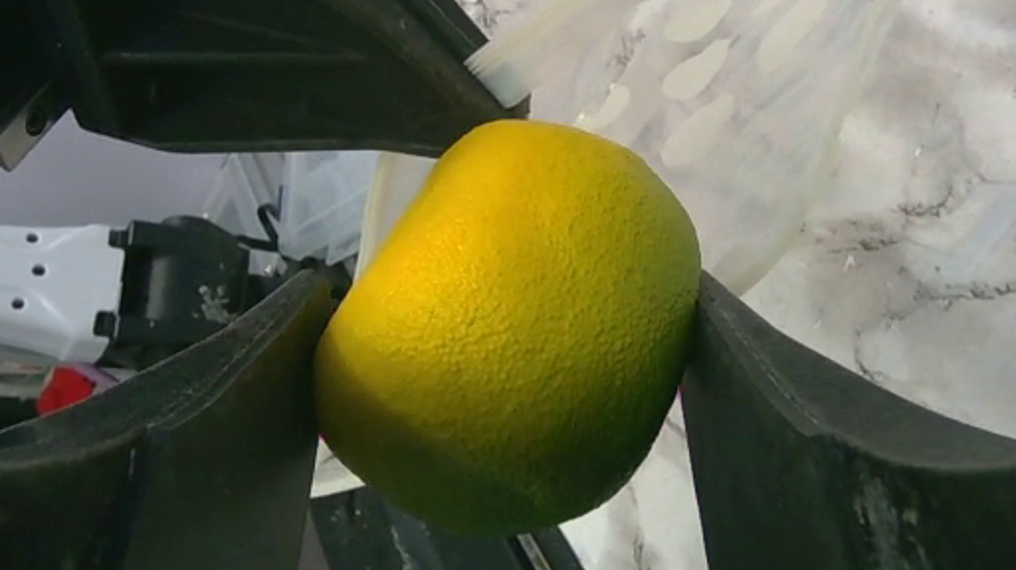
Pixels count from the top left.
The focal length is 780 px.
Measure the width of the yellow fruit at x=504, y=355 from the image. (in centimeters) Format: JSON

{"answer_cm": 5.0}

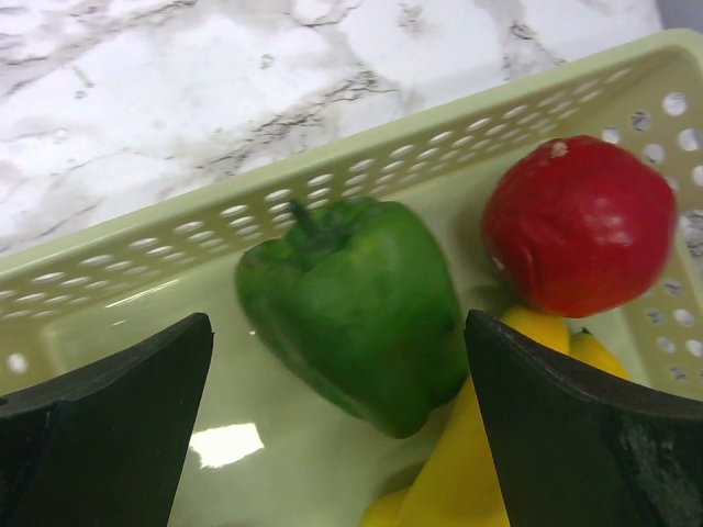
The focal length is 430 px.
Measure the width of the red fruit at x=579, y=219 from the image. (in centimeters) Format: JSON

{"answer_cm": 6.8}

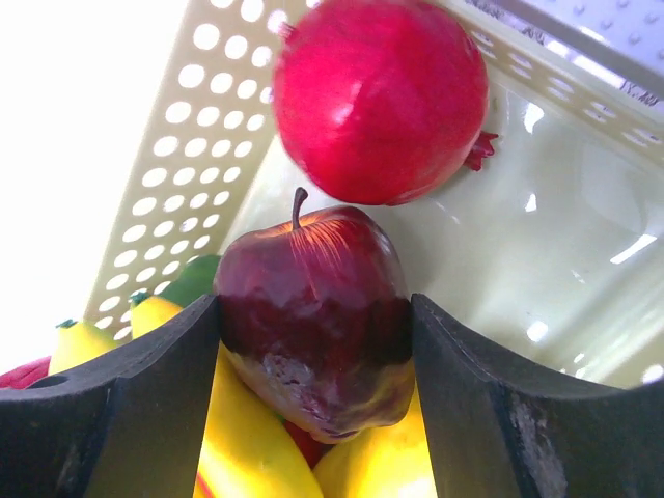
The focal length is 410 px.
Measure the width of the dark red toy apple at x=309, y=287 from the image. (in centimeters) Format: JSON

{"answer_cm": 6.3}

